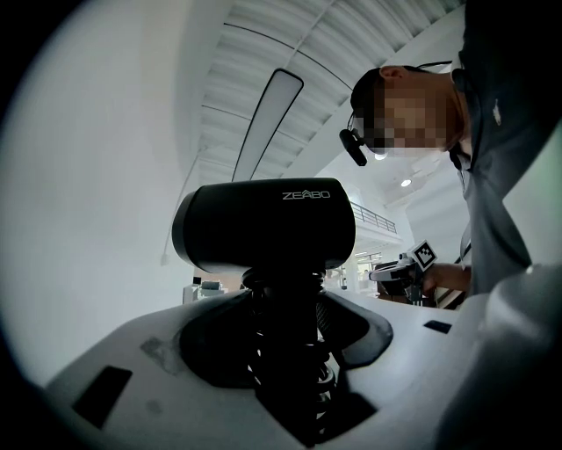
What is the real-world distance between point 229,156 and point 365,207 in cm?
488.0

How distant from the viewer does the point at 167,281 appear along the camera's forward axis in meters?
0.899

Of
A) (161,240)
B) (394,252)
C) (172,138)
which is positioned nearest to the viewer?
(172,138)

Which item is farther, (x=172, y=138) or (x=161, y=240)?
(x=161, y=240)

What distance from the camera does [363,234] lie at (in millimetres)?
3587

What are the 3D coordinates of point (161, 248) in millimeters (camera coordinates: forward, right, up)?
(763, -885, -169)

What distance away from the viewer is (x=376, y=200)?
5345mm

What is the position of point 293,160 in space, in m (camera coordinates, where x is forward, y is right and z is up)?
(1.467, 0.132, 0.763)

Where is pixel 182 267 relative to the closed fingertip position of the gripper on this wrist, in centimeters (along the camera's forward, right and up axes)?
(130.6, -128.5, -48.8)

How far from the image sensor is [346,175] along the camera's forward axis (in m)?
4.384

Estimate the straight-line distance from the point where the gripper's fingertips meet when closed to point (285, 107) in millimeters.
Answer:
985

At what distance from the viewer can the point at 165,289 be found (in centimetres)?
84.4

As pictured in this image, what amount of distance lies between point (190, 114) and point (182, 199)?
75.7 cm

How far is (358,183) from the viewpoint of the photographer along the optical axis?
15.648 ft

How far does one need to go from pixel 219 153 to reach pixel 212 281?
380.1 cm

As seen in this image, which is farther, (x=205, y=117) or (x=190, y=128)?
(x=205, y=117)

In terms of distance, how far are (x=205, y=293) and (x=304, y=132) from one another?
15.002 feet

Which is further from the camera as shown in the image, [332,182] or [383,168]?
[383,168]

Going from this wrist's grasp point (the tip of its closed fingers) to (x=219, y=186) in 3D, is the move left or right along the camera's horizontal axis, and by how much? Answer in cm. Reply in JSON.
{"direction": "left", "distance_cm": 6.2}

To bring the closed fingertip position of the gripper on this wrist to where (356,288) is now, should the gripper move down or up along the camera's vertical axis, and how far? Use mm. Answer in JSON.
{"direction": "down", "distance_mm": 1453}

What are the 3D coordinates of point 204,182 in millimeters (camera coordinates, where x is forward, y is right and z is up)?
(1734, -1147, 629)

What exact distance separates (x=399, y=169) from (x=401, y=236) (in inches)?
118.49

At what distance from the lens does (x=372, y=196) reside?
5195 mm

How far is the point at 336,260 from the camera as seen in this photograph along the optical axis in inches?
3.82

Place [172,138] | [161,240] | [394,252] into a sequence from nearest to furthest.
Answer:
[172,138] → [161,240] → [394,252]

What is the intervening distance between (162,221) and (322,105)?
1559mm

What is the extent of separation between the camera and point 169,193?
793 mm
